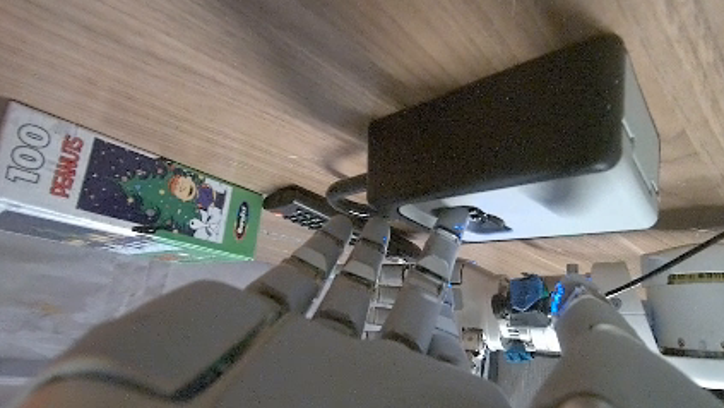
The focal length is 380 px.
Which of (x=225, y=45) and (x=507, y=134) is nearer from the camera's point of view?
(x=507, y=134)

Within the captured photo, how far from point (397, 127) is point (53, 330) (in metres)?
0.622

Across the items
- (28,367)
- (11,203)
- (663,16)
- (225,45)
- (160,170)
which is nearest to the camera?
(663,16)

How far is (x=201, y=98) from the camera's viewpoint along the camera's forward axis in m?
0.212

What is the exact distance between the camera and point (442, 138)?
0.167m

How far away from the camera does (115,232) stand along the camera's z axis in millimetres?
283

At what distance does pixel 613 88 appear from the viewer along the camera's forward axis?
0.120 meters

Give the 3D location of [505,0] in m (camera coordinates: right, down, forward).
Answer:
(0.046, -0.059, 0.122)

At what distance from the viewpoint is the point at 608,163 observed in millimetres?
118

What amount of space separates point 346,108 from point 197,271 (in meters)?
0.591

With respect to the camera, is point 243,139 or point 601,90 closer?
point 601,90

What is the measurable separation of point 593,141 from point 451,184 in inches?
2.24

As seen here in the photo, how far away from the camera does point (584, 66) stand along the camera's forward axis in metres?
0.127

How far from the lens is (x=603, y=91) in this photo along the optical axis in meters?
0.122

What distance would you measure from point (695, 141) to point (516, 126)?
107mm

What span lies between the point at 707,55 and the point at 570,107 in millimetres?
51

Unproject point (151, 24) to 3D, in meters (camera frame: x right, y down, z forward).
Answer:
(-0.078, -0.062, 0.167)

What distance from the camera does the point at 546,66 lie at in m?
0.137

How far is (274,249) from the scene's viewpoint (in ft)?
2.008

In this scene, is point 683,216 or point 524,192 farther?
point 683,216

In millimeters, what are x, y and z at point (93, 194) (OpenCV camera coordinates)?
(-166, -3, 270)

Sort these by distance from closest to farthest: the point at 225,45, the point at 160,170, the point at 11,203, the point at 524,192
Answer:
the point at 524,192, the point at 225,45, the point at 11,203, the point at 160,170
